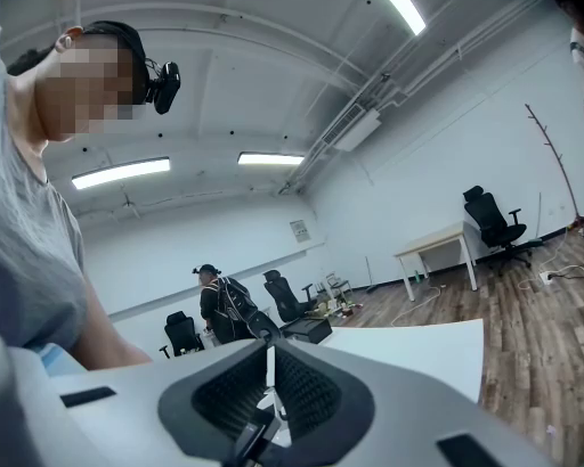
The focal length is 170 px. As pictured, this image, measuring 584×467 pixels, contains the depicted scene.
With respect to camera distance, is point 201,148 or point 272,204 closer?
point 201,148

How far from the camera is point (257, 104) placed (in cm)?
224.6

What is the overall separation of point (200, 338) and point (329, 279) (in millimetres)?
2899

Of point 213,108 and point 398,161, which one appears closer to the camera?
point 213,108

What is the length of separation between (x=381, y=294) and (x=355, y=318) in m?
0.91

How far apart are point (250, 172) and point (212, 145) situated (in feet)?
3.85

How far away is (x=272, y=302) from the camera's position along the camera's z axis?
131.24 inches

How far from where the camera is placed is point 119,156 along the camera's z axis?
158.4 cm

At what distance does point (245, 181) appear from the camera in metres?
3.62

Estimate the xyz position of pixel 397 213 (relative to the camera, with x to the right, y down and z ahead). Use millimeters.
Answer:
(2036, -414, 3156)

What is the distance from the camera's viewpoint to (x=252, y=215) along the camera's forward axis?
12.364 ft

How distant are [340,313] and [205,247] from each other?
2.84m

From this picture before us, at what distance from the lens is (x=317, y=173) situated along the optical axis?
4401 millimetres

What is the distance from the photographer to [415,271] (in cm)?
296.8

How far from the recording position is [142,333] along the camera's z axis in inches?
74.15

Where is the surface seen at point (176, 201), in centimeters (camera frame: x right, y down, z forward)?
(-212.1, -65.7, 278.0)

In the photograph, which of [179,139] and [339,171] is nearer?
[179,139]

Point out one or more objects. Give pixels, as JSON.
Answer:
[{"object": "table", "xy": [422, 347]}]
